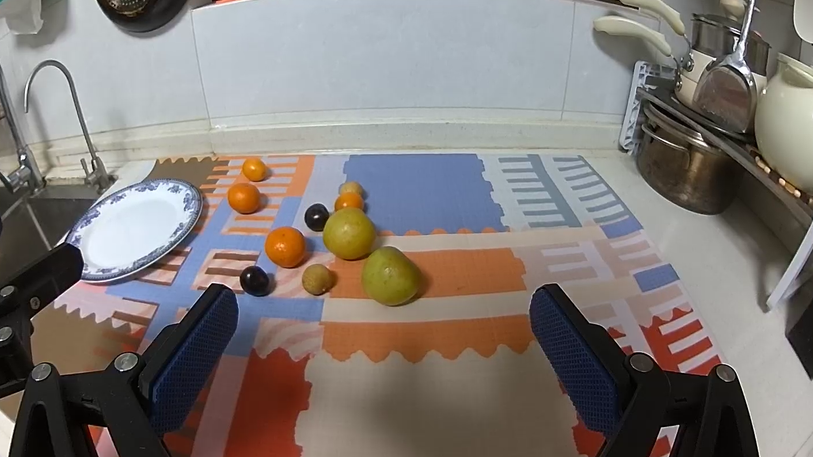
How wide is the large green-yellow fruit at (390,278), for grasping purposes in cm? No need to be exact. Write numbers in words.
Five centimetres.
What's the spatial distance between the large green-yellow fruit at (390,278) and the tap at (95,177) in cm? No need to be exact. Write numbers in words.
Fifty-five centimetres.
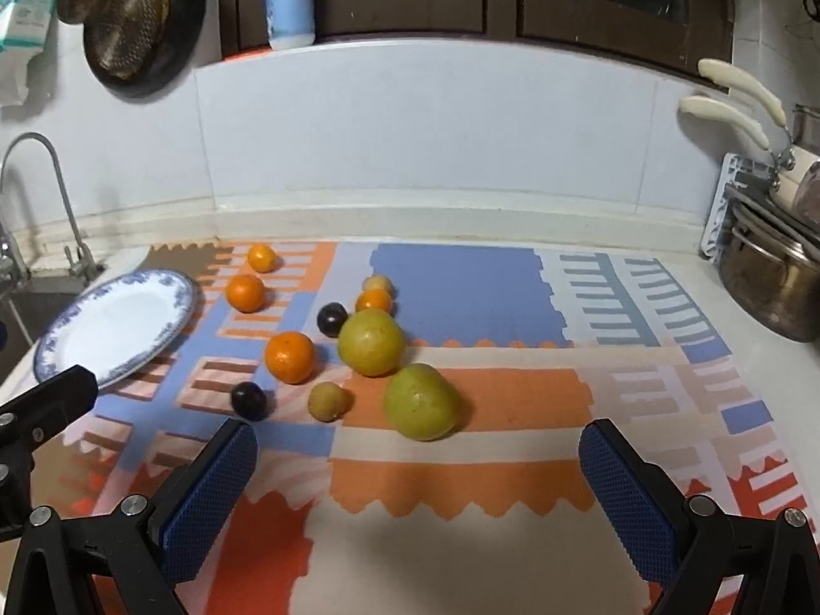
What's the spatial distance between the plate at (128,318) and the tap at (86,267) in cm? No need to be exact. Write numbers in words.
Twenty-two centimetres.
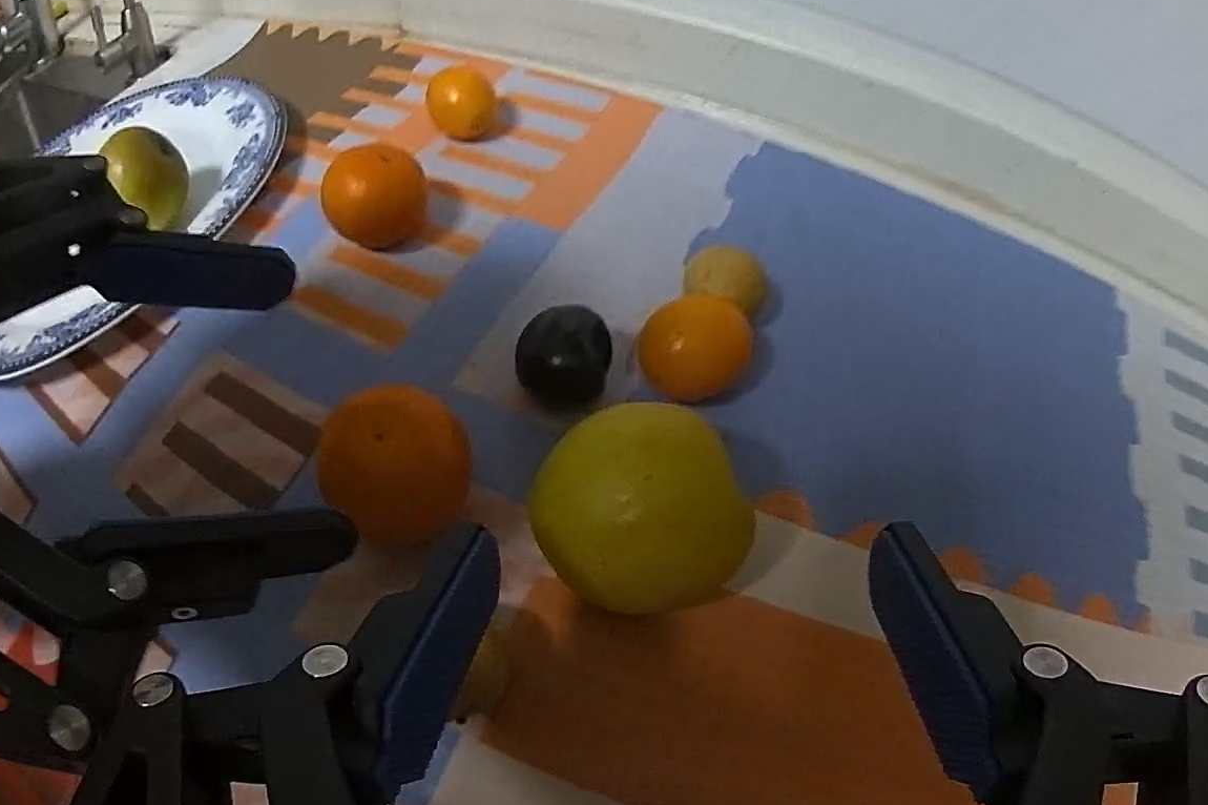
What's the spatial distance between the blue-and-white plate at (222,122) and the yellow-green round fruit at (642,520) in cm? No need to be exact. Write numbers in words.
Thirty centimetres.
